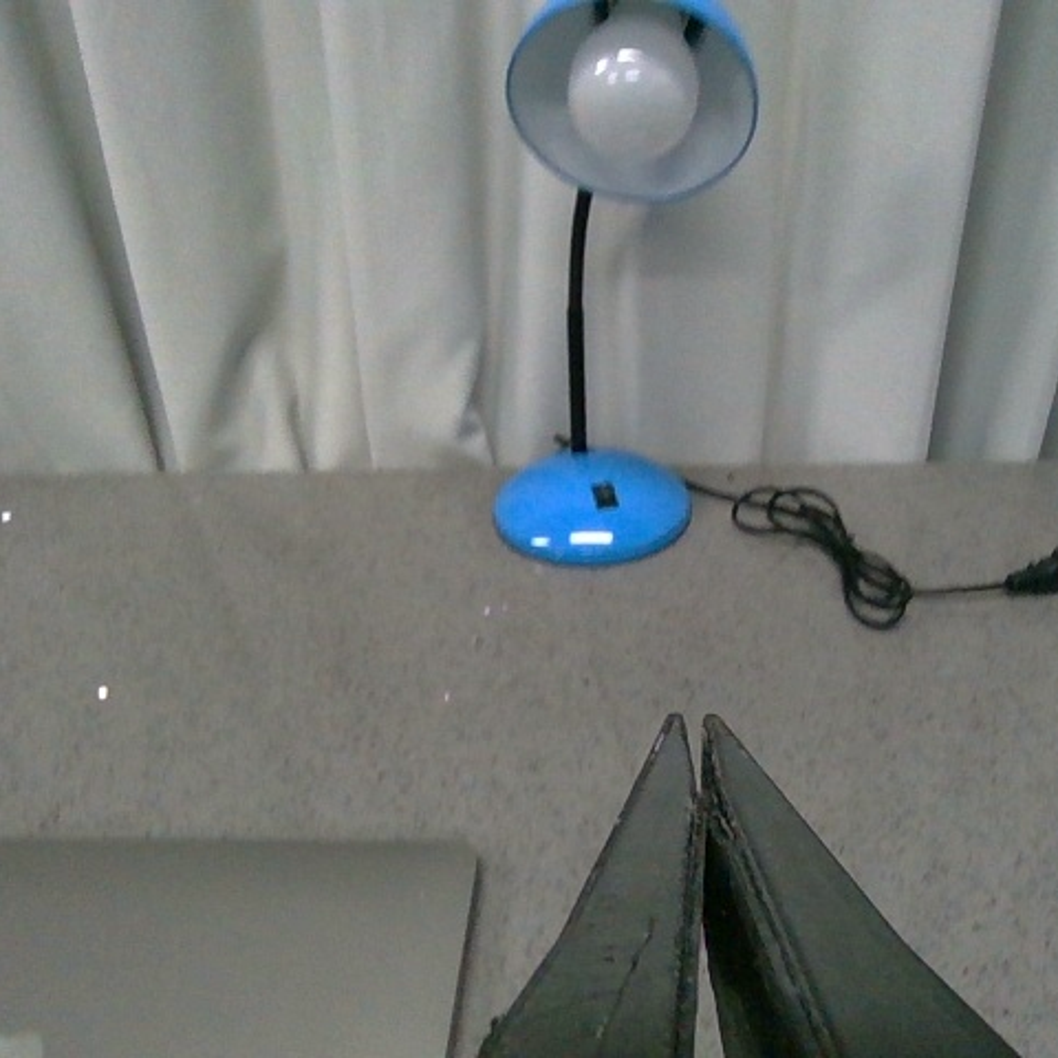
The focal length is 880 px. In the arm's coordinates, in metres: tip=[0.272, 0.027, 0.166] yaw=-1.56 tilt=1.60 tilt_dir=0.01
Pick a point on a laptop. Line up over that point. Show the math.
Laptop: pixel (179, 948)
Spot straight below the gripper: below the image
Error right in the image ≈ -0.186 m
Error up in the image ≈ 0.147 m
Image right, in the arm's axes = (cos(yaw), sin(yaw)) = (cos(-1.56), sin(-1.56)) = (0.011, -1.000)
Image up, in the arm's axes = (-sin(yaw), cos(yaw)) = (1.000, 0.011)
Move = error right × image right + error up × image up = -0.186 × (0.011, -1.000) + 0.147 × (1.000, 0.011) = (0.145, 0.188) m
Target = tip + move = (0.272, 0.027) + (0.145, 0.188) = (0.417, 0.215) m
Distance to move = √(0.145² + 0.188²) = 0.237 m
Lined up before the move (within 0.02 m)? 0.237 ≥ 0.02, so no
